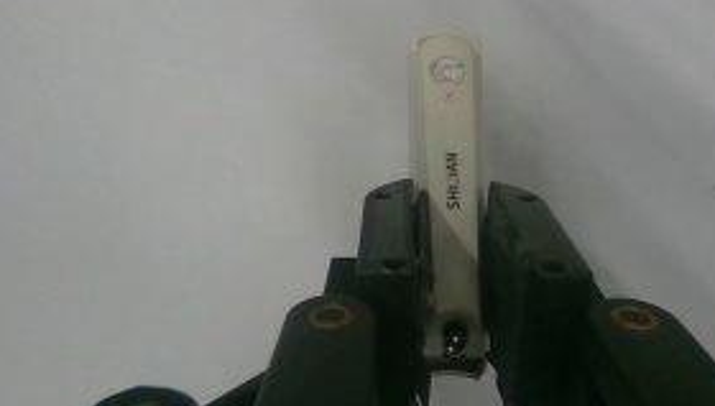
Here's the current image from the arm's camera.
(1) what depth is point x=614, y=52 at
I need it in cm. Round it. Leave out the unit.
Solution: 16
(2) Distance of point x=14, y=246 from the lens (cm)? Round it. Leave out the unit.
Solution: 16
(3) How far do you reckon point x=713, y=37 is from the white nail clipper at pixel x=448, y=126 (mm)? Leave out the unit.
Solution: 119
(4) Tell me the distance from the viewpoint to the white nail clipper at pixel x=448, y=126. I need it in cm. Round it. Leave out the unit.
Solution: 9
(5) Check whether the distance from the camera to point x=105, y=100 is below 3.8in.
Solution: no
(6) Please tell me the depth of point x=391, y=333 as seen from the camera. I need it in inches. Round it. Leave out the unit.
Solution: 3
